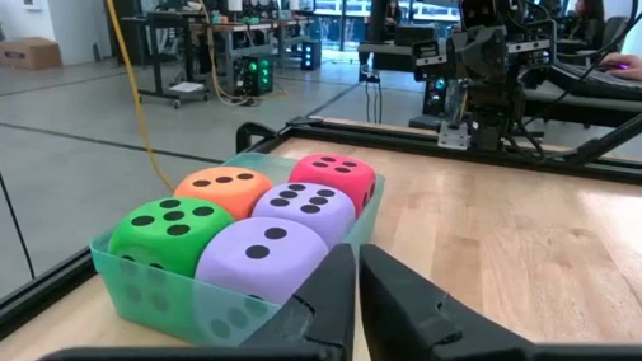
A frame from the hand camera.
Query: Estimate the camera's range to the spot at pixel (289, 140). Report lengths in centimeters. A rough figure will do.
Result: 78 cm.
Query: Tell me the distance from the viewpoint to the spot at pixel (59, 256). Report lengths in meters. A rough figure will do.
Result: 1.77 m.
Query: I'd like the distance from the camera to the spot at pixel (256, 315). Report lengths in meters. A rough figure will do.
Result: 0.27 m.
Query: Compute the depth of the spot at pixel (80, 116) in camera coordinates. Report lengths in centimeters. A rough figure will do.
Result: 373 cm.
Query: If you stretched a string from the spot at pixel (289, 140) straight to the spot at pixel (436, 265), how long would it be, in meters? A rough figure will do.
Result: 0.43 m.
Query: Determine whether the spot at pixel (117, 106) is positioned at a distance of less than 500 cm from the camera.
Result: Yes.
